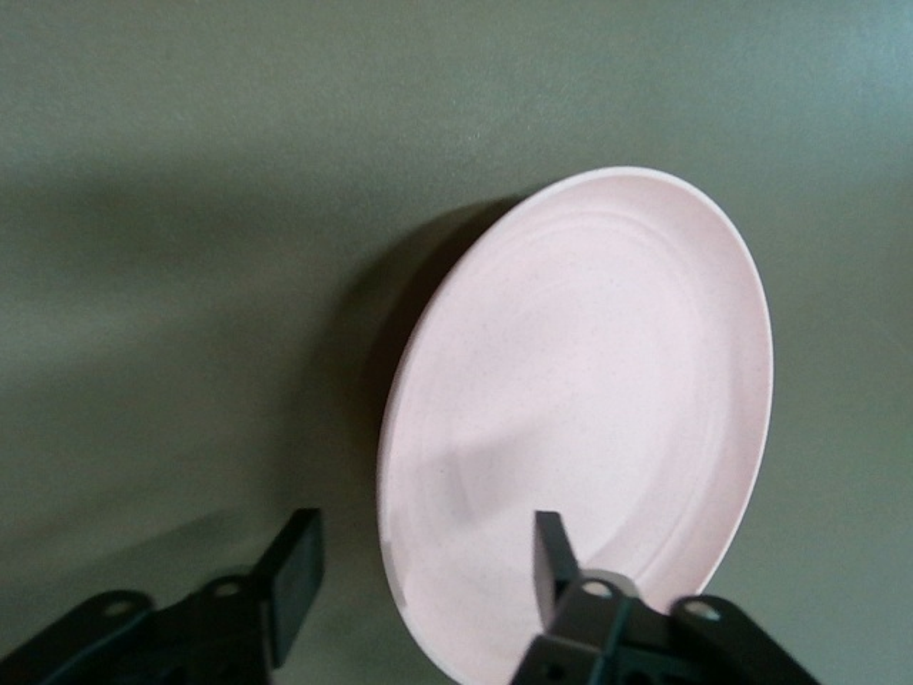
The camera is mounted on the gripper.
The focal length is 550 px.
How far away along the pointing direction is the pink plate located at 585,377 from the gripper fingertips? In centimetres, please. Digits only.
6.6
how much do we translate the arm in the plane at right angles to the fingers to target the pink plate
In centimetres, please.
right: 6.1, then up: 4.5
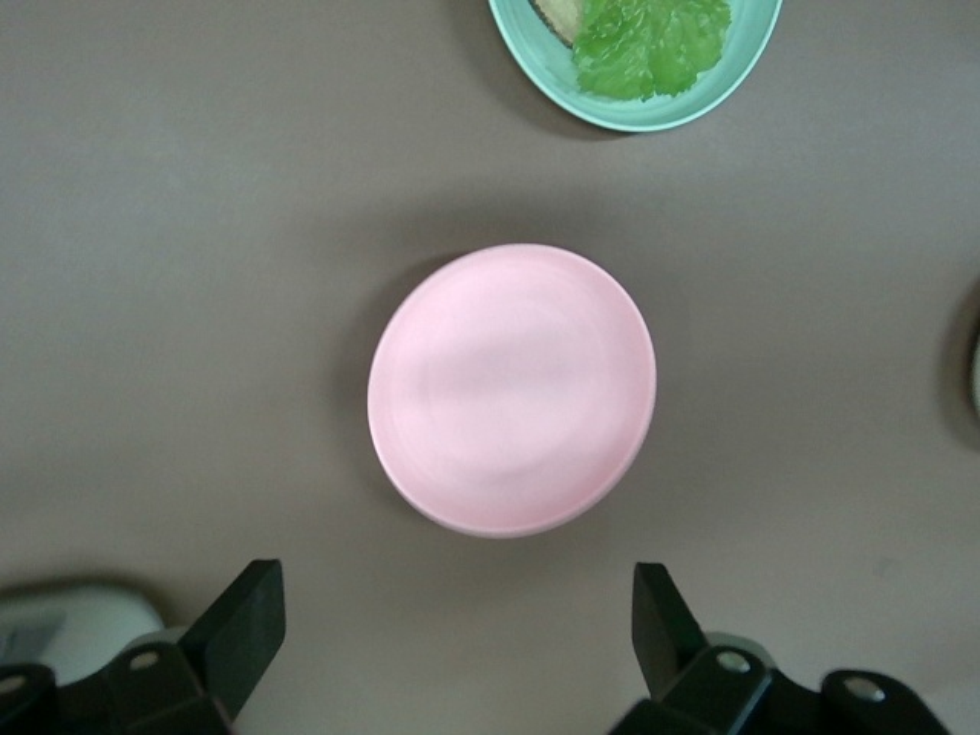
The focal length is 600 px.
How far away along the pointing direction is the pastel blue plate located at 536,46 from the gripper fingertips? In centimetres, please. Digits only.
21.9
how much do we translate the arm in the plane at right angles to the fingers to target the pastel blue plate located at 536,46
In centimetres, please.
right: 3.6, then up: 24.4
